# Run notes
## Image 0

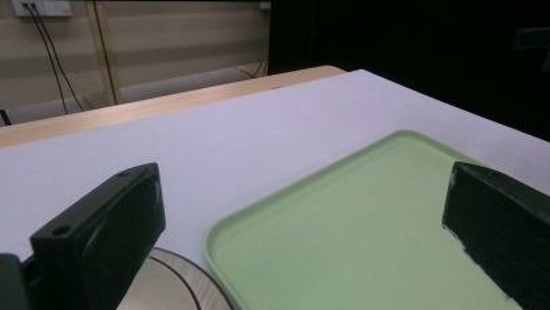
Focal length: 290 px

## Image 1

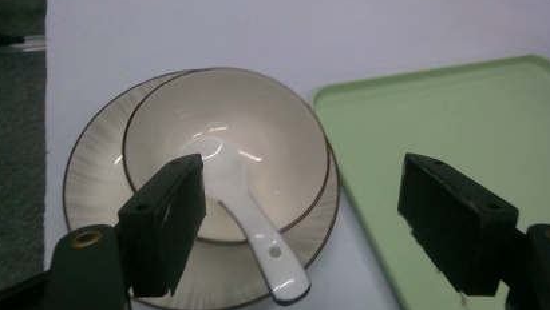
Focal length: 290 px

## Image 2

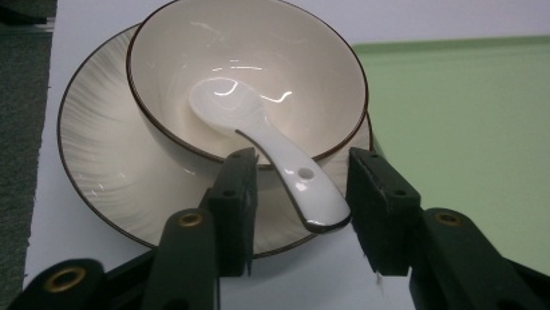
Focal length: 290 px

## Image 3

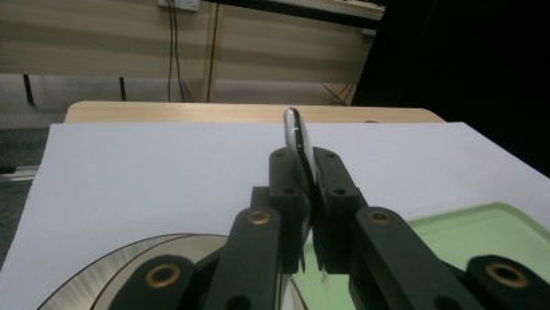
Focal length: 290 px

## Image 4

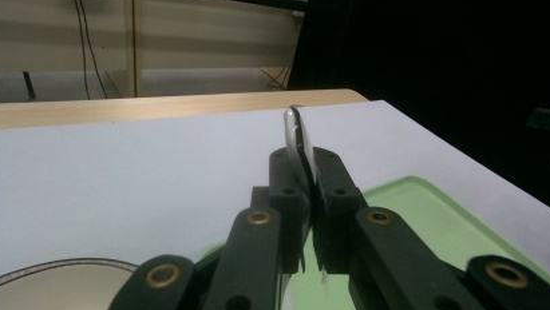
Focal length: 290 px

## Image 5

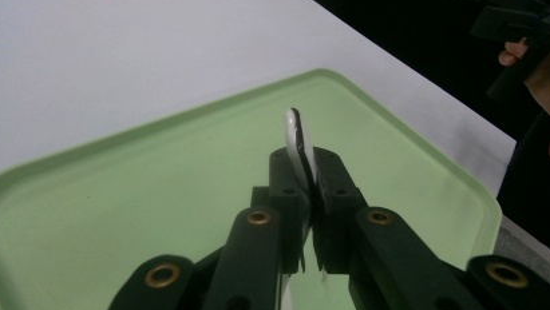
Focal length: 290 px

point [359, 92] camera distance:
37.8 cm
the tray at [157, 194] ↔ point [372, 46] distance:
49.1 cm
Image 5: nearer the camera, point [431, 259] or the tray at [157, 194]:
Point [431, 259]
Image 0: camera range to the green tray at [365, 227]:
28.9 cm
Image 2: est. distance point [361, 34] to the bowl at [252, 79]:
16.3 cm
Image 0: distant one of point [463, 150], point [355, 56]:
Point [355, 56]
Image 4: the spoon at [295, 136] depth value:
9.2 cm
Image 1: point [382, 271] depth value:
21.6 cm
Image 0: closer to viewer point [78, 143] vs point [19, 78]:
Point [78, 143]
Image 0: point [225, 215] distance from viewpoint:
26.6 cm
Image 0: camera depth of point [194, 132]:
39.5 cm
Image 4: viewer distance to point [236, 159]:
38.5 cm
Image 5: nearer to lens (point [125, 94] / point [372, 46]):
Point [125, 94]
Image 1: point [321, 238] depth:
19.1 cm
